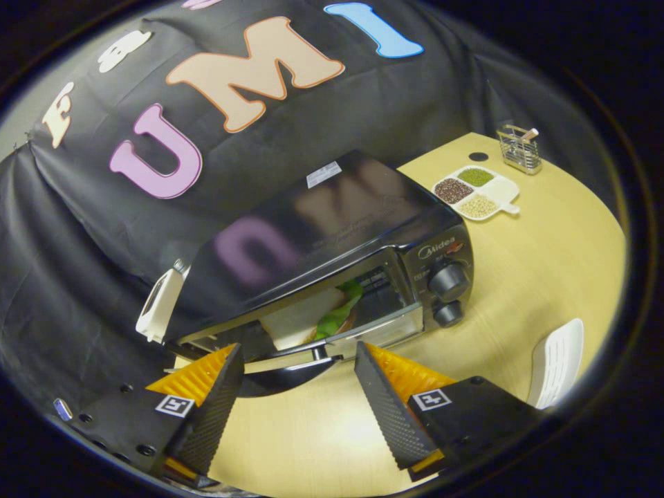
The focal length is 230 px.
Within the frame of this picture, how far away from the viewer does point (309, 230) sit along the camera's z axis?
7.58 inches

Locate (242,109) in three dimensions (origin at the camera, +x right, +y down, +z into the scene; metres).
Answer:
(-0.197, -0.391, 0.415)

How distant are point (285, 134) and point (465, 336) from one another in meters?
0.592

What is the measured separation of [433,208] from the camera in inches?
5.60

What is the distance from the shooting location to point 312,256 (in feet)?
0.539

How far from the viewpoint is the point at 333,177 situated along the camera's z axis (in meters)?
0.255

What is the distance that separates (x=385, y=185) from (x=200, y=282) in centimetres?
23.2

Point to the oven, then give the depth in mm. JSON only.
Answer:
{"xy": [329, 270], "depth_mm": 148}

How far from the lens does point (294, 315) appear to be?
23.8cm

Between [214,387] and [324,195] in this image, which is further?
[324,195]

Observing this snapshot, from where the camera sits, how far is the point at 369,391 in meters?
0.101

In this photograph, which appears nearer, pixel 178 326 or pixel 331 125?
pixel 178 326

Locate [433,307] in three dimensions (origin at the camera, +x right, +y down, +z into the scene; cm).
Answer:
(9.7, 6.1, 19.3)

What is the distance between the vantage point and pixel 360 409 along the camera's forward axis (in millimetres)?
214

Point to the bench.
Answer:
(544, 276)

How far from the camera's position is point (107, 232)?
523mm

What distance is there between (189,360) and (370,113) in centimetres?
67.6

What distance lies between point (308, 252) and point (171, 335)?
185mm

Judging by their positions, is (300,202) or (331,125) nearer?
(300,202)
